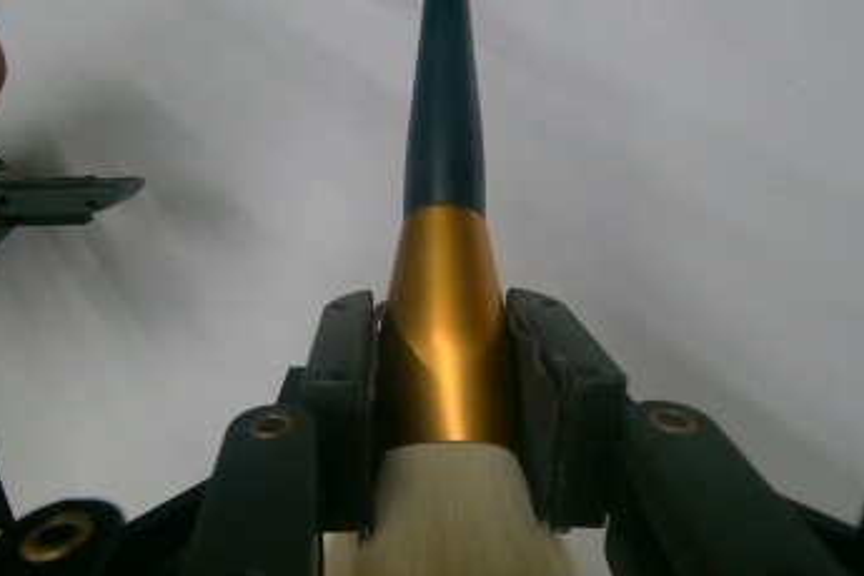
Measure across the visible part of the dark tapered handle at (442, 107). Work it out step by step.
Actual size ≈ 1.4 cm
Opposite edges: (411, 107), (479, 107)
Size in pixels = 479 - 411 = 68 px
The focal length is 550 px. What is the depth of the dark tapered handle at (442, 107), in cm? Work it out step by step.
Depth = focal length * actual size / size in pixels = 550 * 1.4 / 68 = 11.3 cm
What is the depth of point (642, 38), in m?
0.191
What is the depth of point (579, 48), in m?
0.198
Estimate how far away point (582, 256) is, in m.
0.172
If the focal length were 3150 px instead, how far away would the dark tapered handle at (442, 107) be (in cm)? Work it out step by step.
Depth = focal length * actual size / size in pixels = 3150 * 1.4 / 68 = 64.9 cm
